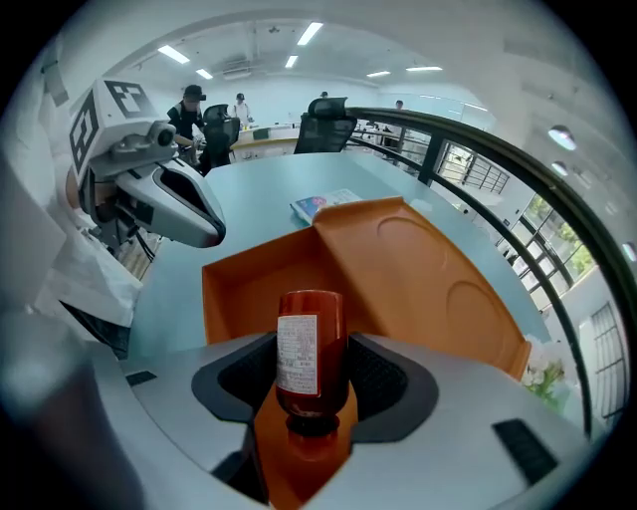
(1) At what distance from the camera does the white label seen at (x=296, y=356) appear?
A: 14.5cm
B: 8.2cm
Solution: B
(2) Is the distance from the camera to point (x=363, y=218) smaller than the distance from the camera to the small bottle seen at (x=323, y=328)?
A: Yes
B: No
Solution: B
(3) What's the camera depth reading for point (x=313, y=359)?
A: 3.0cm
B: 8.2cm
C: 1.8cm
D: 5.0cm
Solution: B
(4) Depth check: which is nearer the camera, point (x=299, y=260) or point (x=389, y=150)?
A: point (x=299, y=260)
B: point (x=389, y=150)
Solution: A
(5) Less than 260cm between the lens and point (x=232, y=137)?
A: Yes
B: No
Solution: A
(6) Farther one, point (x=409, y=152) or point (x=371, y=239)?
A: point (x=371, y=239)
B: point (x=409, y=152)
Solution: B
